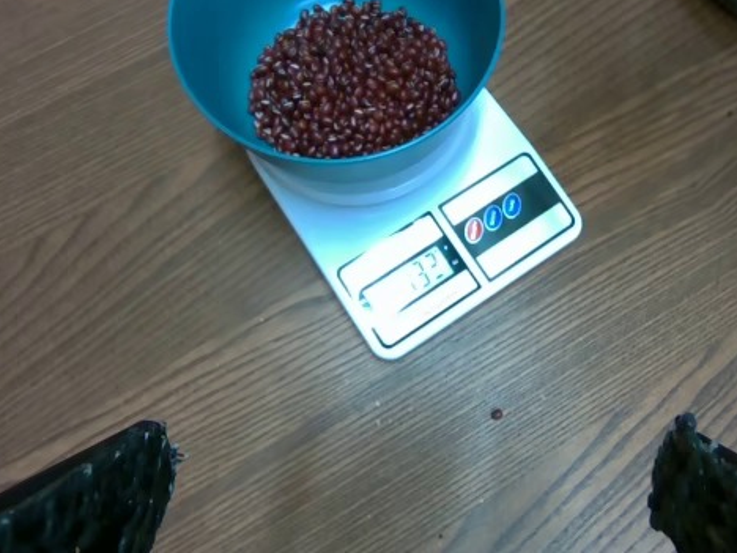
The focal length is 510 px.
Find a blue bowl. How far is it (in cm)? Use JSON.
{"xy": [225, 18], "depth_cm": 28.3}
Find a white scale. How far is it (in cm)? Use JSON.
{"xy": [418, 252], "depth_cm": 30.7}
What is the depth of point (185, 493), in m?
0.288
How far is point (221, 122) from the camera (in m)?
0.247
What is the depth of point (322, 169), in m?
0.243
